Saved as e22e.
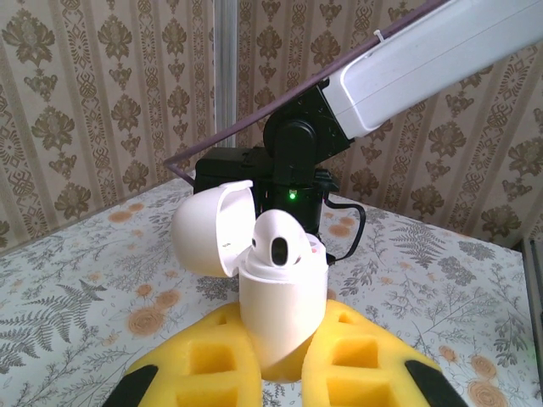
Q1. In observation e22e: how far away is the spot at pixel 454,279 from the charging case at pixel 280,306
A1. About 54.4 cm.

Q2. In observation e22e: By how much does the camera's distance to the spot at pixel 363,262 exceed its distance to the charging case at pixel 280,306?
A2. About 47.5 cm.

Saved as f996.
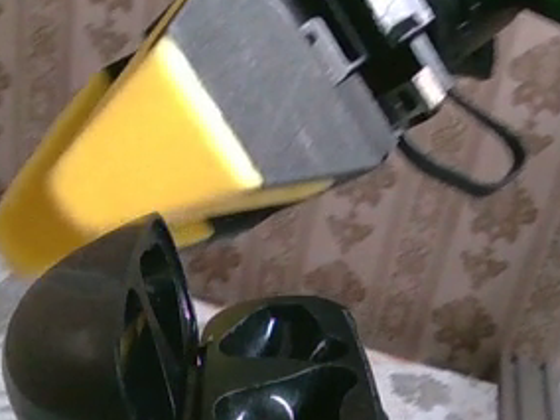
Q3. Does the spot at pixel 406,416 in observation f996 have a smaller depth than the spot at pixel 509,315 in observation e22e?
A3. No.

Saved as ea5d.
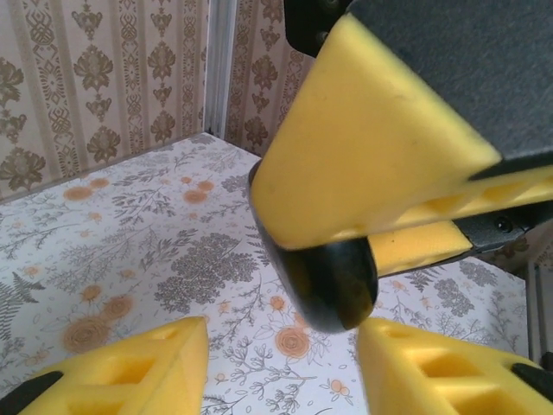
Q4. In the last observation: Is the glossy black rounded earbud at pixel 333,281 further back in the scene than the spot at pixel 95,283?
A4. No.

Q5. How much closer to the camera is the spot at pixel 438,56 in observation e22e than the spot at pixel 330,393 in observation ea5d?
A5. 10.4 cm.

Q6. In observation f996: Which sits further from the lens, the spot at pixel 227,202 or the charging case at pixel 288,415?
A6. The spot at pixel 227,202.

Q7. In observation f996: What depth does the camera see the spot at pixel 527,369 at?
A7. About 78.8 cm.

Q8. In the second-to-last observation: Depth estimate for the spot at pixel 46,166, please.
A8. About 19.8 cm.

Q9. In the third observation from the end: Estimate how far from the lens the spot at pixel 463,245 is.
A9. About 60.6 cm.

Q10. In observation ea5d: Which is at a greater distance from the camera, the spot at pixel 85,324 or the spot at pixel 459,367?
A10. The spot at pixel 85,324.

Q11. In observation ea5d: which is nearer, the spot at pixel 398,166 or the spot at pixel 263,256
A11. The spot at pixel 398,166.

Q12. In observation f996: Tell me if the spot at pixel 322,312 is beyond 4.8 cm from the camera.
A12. Yes.

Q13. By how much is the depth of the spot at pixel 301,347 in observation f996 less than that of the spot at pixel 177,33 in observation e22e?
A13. 59.9 cm.

